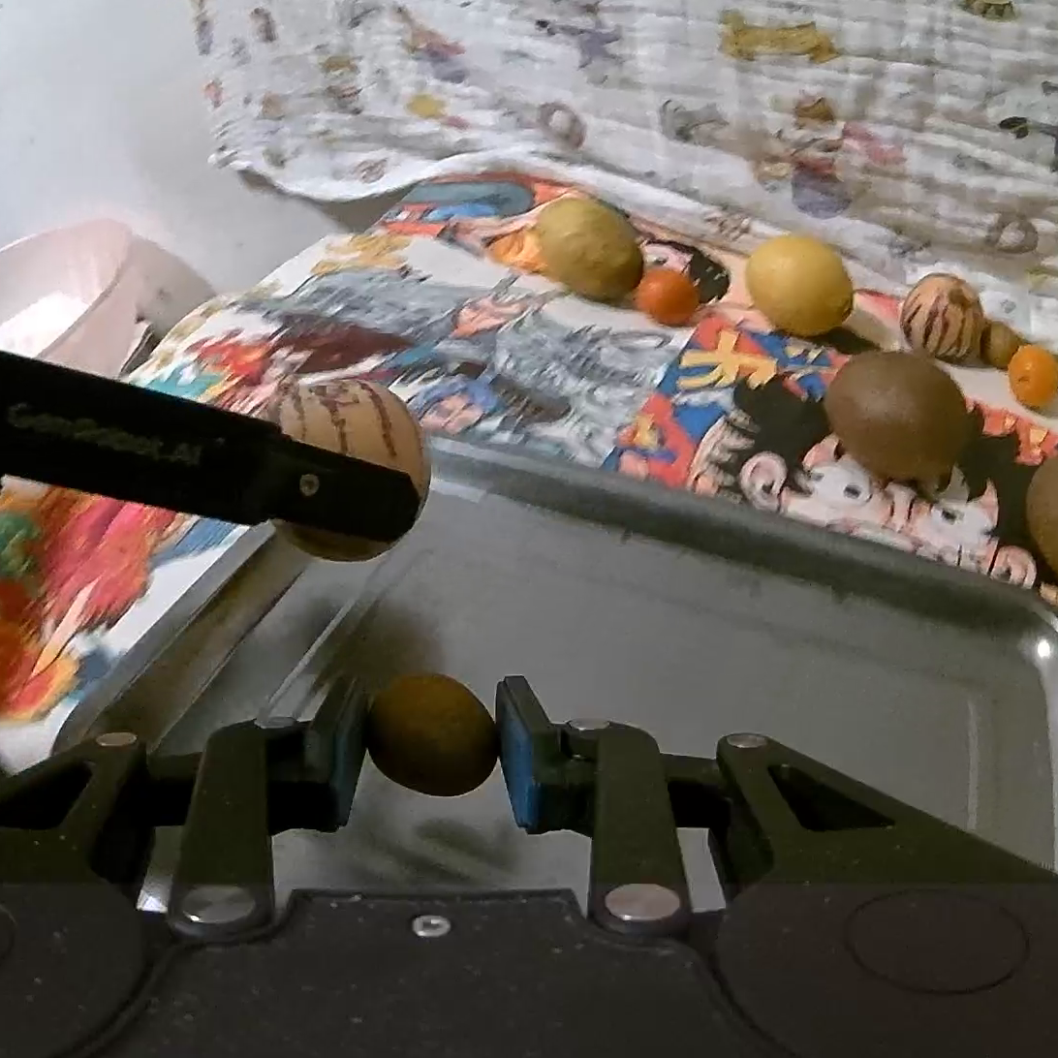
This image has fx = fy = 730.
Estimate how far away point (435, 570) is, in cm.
25.3
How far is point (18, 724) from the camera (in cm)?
22.2
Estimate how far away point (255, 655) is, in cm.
22.8
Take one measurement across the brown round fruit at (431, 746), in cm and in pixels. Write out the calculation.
True size: about 2.2 cm
Endpoints: (431, 673), (431, 794)
Size in the image = 794 - 673 = 121 px
